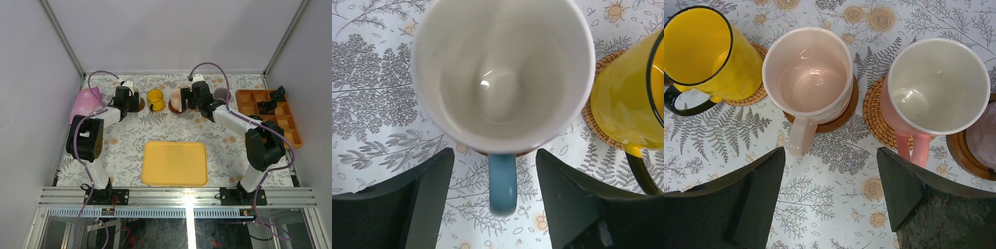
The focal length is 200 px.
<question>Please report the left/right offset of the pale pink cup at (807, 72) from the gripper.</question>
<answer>0.032 metres left</answer>
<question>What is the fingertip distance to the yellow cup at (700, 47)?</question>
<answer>approximately 0.227 metres</answer>
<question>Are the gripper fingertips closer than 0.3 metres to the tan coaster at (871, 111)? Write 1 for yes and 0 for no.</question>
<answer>1</answer>
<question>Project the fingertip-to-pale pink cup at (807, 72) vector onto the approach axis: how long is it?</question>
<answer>approximately 0.148 metres</answer>
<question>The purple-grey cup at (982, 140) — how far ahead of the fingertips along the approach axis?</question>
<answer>approximately 0.046 metres</answer>
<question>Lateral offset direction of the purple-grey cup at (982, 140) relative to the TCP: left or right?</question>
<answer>right</answer>
